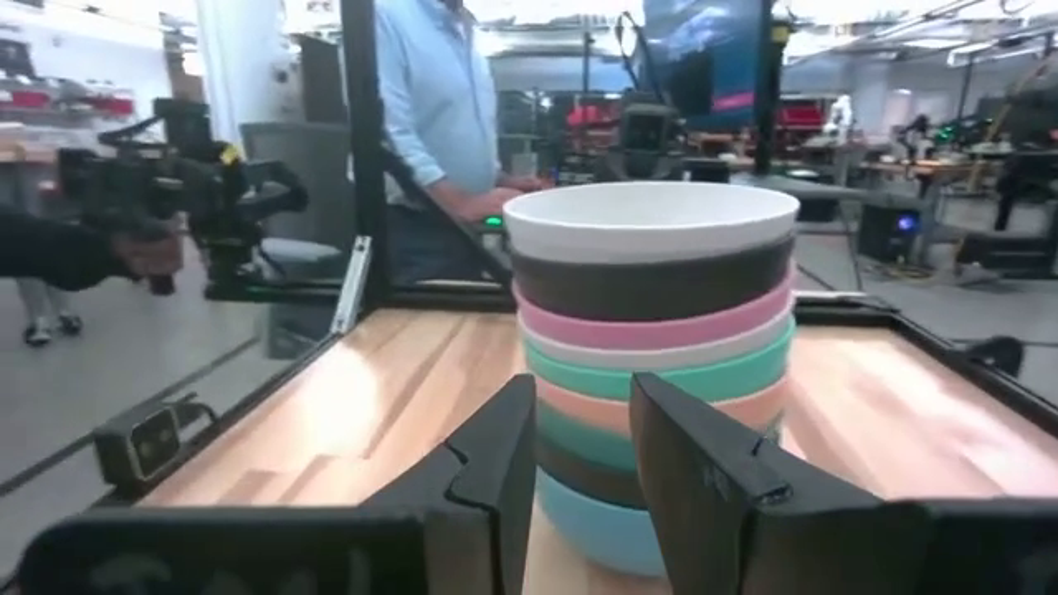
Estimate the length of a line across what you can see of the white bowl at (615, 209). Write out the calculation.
Real size ≈ 13.1 cm
Opposite edges: (505, 222), (794, 222)
Apparent size = 794 − 505 = 289 px
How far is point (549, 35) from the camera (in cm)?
448.5
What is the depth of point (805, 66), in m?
4.669
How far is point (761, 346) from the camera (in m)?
0.247
